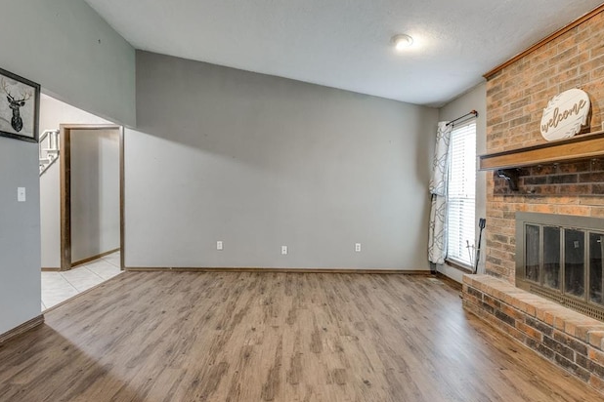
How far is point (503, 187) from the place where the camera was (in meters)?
2.90

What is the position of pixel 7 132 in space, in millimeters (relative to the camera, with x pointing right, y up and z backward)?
(-2247, 527, -2306)

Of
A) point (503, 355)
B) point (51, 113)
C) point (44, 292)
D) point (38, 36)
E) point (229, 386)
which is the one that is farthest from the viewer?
point (51, 113)

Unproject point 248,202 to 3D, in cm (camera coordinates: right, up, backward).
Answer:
(-77, -2, -436)

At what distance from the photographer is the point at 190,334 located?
7.99ft

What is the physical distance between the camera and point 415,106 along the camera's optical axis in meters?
4.34

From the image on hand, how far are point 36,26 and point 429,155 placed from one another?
14.9 feet

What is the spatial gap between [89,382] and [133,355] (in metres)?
0.31

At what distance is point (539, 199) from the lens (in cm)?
251

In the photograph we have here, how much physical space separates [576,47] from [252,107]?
11.4ft

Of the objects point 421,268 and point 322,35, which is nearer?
point 322,35

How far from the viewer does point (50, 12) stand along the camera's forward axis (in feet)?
8.82

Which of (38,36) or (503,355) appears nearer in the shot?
(503,355)

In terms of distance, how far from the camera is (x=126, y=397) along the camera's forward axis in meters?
1.68

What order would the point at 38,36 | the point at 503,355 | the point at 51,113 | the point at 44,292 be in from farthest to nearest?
the point at 51,113, the point at 44,292, the point at 38,36, the point at 503,355

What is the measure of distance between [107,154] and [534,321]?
620 centimetres

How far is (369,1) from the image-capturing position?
2243 mm

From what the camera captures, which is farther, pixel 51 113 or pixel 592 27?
pixel 51 113

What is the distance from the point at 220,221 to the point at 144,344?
88.2 inches

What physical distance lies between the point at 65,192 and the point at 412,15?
487 cm

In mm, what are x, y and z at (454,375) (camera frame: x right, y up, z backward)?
(967, -1102, -1903)

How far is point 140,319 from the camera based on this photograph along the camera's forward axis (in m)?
2.73

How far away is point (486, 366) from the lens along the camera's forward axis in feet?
6.56
